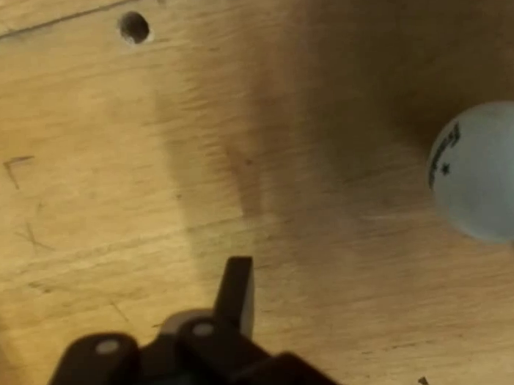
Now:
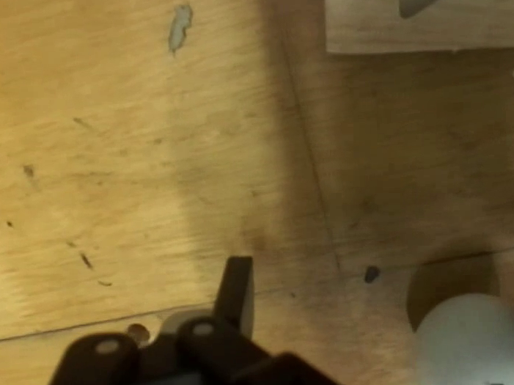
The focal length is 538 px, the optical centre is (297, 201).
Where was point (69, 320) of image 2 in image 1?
[48, 12]
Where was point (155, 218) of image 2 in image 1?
out of view
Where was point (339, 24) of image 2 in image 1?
out of view
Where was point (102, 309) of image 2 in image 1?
out of view
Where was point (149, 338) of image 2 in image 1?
[148, 33]
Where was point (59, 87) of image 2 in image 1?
out of view
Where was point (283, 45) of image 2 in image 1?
out of view
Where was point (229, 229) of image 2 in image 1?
out of view
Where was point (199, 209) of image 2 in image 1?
out of view
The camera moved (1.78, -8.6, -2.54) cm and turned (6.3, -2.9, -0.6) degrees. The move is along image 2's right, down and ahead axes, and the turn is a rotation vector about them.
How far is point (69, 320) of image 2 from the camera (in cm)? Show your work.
Match in image 1: (48, 12)
Lens distortion: small
Without the rotation = (48, 12) rotated by (-6.3, 2.9, 0.6) degrees = (89, 77)
Parallax in y = 77 - 320 = -243 px
Pixels from centre = 77 - 201 = -124 px
Depth = (focal length * move down - pixels from centre * move ahead) / parallax = (538 * (-8.6) - (-124) * (-2.54)) / (-243) = (-4626.8 - 314.96) / (-243) = -4941.76 / (-243) = 20.3 cm
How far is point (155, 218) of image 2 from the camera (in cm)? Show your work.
Match in image 1: out of view, so can't triangulate
Depth: about 18.6 cm
